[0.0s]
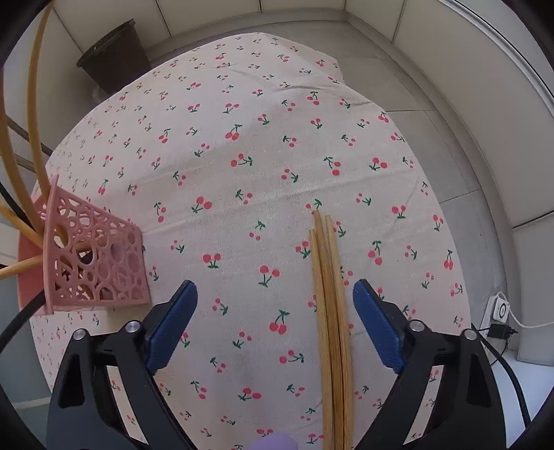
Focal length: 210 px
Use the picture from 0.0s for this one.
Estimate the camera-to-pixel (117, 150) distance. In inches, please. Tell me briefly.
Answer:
I'd say 7.1 inches.
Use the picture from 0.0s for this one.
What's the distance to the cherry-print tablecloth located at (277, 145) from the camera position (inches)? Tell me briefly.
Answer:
Estimated at 6.6 inches.
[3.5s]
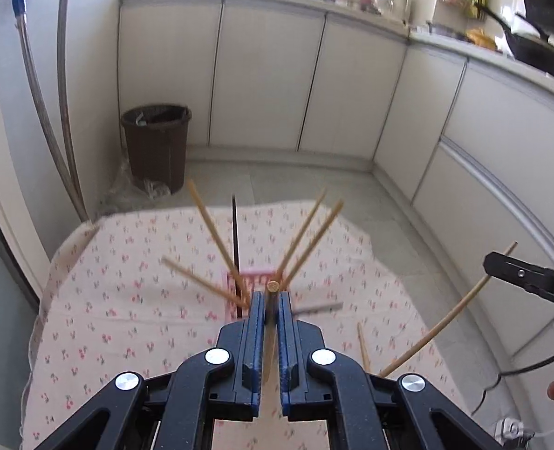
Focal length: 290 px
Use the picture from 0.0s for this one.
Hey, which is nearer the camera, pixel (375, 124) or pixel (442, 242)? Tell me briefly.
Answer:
Pixel (442, 242), I think.
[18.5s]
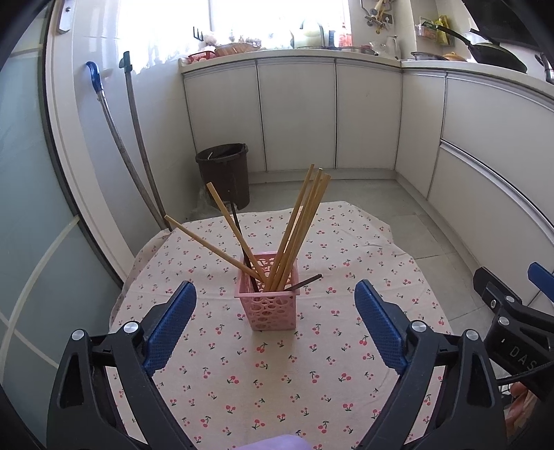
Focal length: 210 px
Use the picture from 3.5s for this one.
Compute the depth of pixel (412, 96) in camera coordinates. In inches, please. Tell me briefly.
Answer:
The camera is 41.0 inches from pixel (412, 96).
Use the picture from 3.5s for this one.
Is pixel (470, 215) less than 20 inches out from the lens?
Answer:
Nope
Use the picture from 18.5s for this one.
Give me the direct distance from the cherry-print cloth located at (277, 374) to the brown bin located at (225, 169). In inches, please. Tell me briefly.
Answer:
About 33.0 inches.
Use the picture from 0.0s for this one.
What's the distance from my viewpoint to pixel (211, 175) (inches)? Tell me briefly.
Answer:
Around 6.5 inches.
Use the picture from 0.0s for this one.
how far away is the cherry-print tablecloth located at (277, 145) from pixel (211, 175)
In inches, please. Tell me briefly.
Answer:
My estimate is 2.3 inches.
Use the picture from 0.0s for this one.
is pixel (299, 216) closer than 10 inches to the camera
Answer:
Yep
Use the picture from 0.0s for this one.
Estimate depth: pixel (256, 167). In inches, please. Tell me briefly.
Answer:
Approximately 6.5 inches.
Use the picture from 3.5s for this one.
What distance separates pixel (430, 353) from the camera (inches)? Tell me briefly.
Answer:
Roughly 15.2 inches from the viewpoint.
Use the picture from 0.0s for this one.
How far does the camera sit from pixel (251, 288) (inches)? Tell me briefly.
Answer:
Looks like 5.8 inches.
